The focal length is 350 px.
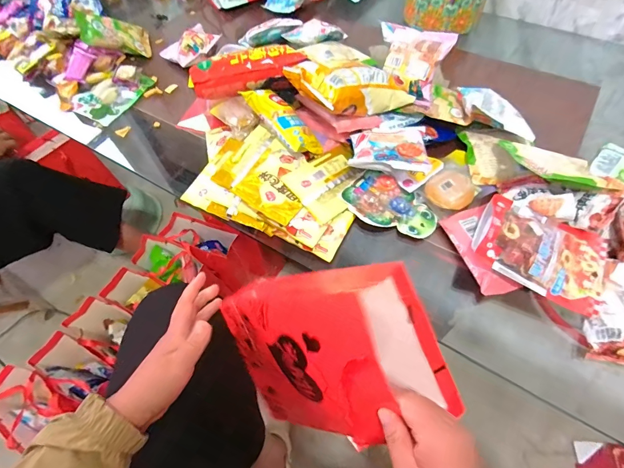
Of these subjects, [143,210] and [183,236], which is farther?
[143,210]

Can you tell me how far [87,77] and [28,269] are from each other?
683 mm

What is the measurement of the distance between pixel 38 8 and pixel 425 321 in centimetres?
121.0

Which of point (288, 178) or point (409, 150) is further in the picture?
point (288, 178)

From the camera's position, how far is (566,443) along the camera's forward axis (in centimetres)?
78.0

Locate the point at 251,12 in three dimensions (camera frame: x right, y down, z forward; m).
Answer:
(-0.164, -0.599, 0.949)

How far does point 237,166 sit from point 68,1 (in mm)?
813

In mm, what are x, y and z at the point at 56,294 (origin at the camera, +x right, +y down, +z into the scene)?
(-794, 189, 1088)

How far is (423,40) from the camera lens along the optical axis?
1.961ft

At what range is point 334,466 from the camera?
2.603 ft

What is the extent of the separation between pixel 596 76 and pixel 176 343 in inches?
40.92

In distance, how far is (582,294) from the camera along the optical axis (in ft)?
1.499

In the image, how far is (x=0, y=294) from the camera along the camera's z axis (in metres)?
1.113

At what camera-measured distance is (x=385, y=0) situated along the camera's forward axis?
0.926 m

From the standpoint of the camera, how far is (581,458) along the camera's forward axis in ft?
2.495

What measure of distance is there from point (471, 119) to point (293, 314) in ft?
1.516

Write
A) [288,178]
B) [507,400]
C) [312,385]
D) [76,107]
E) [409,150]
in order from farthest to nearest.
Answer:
[507,400] > [76,107] > [288,178] > [409,150] > [312,385]

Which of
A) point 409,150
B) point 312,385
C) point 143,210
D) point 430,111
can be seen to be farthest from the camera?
point 143,210

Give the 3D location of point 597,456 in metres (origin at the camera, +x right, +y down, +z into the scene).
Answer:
(0.617, 0.482, 0.758)

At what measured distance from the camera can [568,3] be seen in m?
0.750

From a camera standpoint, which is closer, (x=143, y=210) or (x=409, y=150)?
(x=409, y=150)

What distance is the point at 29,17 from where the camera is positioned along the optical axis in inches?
35.30

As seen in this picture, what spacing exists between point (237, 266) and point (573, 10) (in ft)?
3.088
